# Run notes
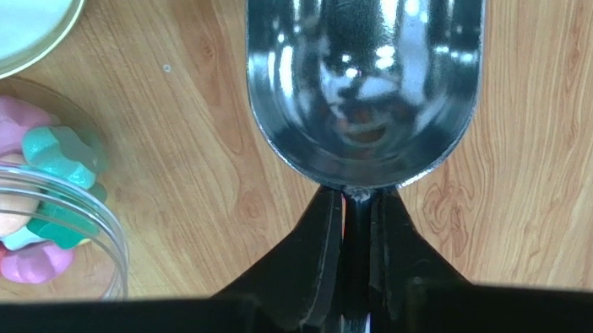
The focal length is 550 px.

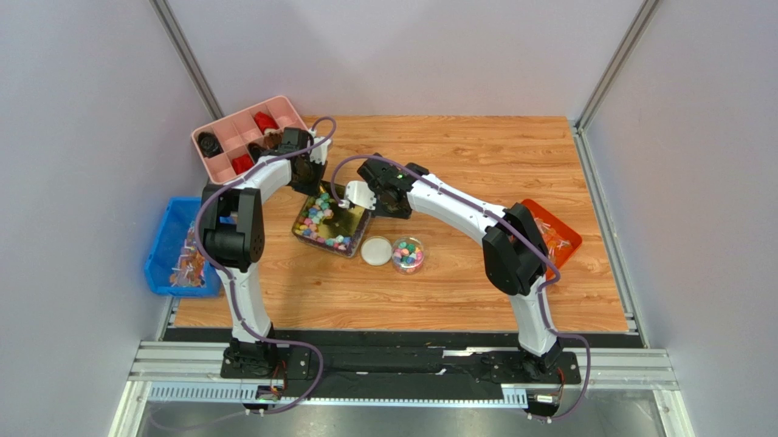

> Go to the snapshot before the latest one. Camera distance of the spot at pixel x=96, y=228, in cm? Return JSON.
{"estimate_cm": 18.8}
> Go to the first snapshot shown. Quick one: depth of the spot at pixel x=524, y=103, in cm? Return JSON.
{"estimate_cm": 27.7}
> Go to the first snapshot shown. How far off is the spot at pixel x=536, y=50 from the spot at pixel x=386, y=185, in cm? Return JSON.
{"estimate_cm": 18.0}
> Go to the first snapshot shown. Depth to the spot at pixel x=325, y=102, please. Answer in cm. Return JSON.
{"estimate_cm": 11.9}
